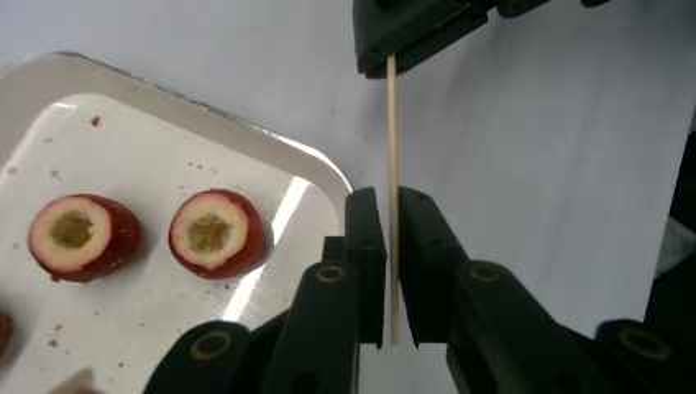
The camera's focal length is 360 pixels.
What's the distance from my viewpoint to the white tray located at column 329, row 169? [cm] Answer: Depth: 12.9 cm.
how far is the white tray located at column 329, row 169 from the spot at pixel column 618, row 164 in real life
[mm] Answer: Approximately 121 mm.
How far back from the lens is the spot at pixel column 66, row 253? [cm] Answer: I'd say 11.5 cm.
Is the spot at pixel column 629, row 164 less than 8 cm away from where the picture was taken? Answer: Nope.
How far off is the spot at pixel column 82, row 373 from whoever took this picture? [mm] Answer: 126 mm or so.
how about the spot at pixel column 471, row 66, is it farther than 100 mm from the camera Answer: Yep.
